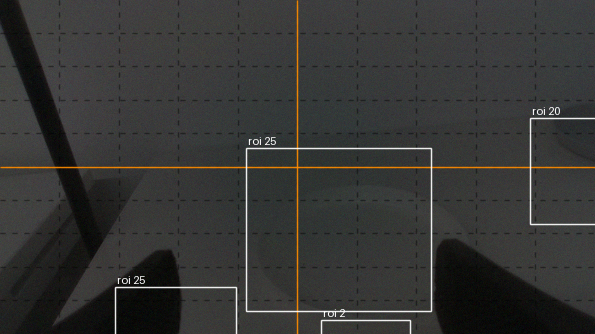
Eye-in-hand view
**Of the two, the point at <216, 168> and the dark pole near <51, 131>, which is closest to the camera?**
dark pole near <51, 131>

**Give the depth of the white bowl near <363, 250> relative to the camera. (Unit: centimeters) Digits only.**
39.0

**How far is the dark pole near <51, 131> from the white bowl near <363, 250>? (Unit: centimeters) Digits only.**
31.7

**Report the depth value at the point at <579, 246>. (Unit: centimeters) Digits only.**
37.1

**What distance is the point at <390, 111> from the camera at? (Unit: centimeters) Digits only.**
62.9

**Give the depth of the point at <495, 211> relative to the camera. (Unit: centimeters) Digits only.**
43.3

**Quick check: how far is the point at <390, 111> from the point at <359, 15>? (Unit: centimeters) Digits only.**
14.7

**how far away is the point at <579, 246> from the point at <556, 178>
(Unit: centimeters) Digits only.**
13.3

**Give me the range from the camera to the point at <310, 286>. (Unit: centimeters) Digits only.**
35.3

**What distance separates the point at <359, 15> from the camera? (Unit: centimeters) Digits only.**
56.7

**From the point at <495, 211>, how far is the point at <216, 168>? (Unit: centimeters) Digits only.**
35.8

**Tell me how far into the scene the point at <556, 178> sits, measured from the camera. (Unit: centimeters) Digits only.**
48.2

